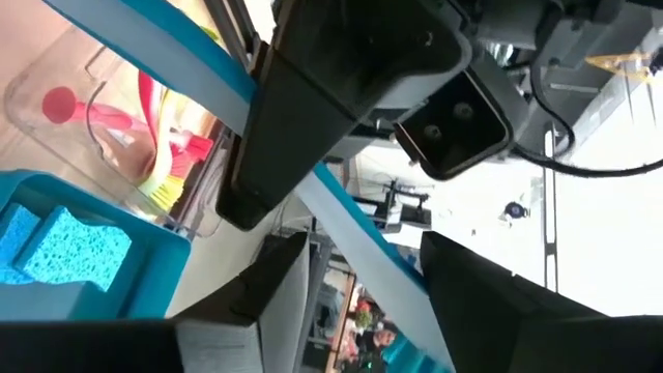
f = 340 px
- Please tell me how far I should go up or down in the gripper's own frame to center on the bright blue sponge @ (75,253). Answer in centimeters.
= 12.8 down
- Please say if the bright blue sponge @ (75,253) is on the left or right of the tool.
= left
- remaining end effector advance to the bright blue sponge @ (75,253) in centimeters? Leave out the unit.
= 19.7
